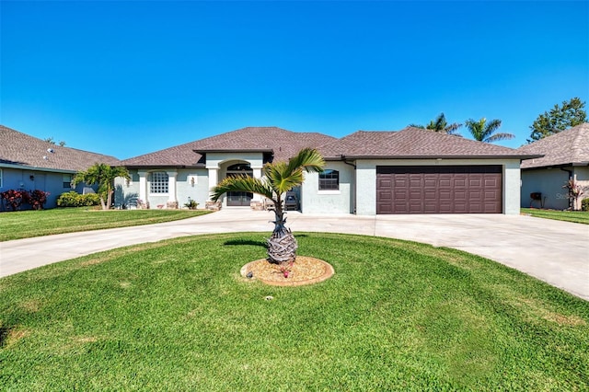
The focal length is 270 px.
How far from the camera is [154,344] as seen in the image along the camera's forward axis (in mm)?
2998

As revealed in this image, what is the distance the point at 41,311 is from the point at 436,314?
17.8 feet

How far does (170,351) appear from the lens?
2873 millimetres

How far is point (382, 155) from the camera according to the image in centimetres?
1435

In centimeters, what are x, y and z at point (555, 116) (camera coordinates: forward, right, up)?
(3644, 3547, 1082)

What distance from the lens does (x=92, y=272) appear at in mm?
5172

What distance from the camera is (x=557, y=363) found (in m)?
2.64

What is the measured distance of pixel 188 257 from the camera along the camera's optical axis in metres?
6.19

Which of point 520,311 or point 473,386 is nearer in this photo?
point 473,386

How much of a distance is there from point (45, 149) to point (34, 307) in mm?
27382

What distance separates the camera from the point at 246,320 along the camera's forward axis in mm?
3479

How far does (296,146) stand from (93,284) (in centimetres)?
1917

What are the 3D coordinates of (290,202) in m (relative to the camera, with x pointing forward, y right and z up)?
(17.64, -0.27, -0.45)

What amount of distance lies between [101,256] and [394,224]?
10.3 m

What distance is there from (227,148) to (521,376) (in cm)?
1750

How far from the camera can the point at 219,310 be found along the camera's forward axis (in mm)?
3746

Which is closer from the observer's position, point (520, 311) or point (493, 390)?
point (493, 390)

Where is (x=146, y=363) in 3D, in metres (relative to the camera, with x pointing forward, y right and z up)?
(2.70, -1.49, -1.68)

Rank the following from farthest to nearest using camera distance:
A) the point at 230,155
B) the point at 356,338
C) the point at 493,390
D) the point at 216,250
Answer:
1. the point at 230,155
2. the point at 216,250
3. the point at 356,338
4. the point at 493,390

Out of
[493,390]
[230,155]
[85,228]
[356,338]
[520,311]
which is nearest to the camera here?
[493,390]

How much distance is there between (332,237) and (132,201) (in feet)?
55.3

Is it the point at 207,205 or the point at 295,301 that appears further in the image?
the point at 207,205

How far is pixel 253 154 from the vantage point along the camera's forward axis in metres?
18.2
